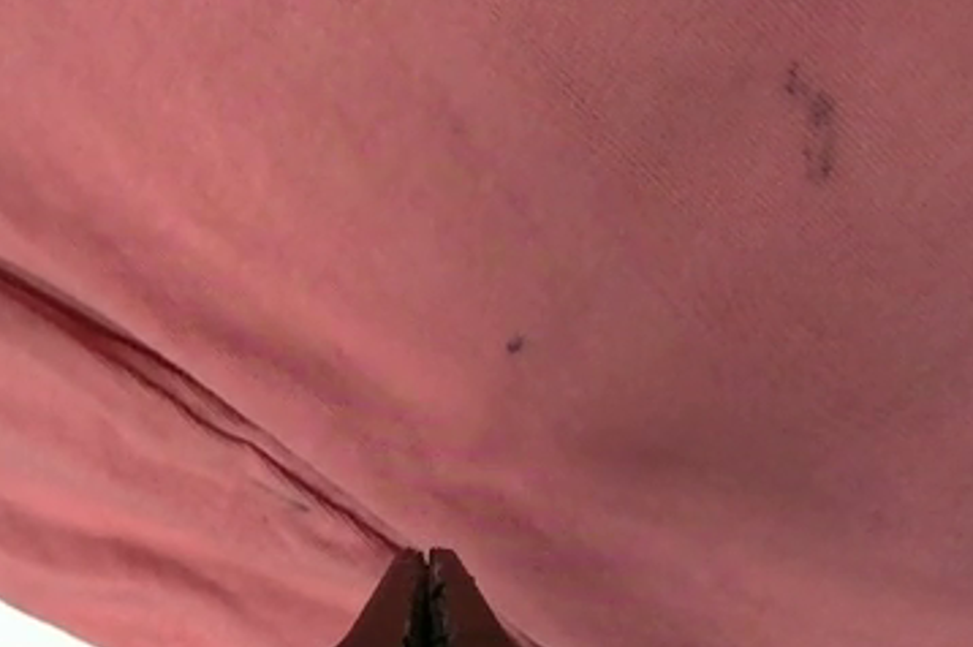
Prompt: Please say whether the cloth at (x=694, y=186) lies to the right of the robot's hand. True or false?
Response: true

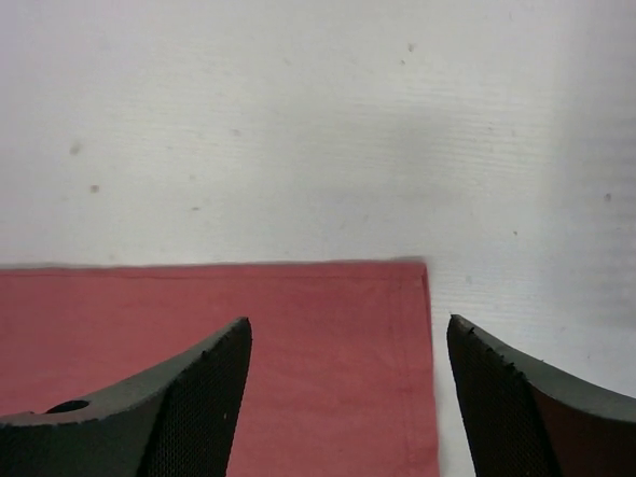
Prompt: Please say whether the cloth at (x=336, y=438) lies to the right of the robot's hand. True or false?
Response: false

